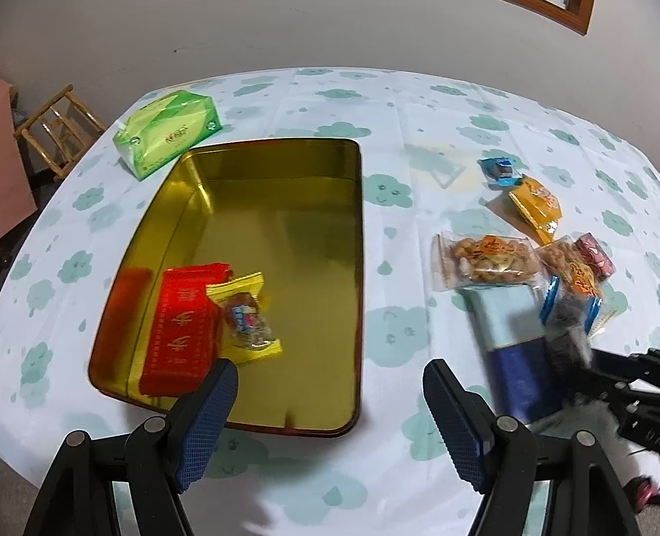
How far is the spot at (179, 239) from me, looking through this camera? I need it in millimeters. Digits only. 261
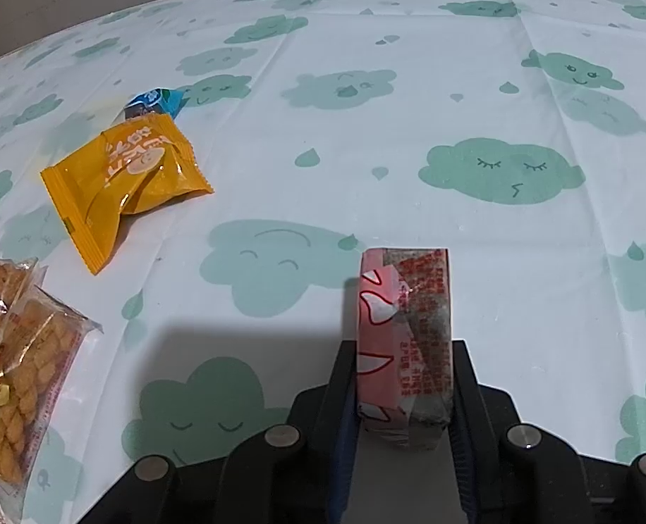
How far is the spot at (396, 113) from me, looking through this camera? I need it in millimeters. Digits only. 213
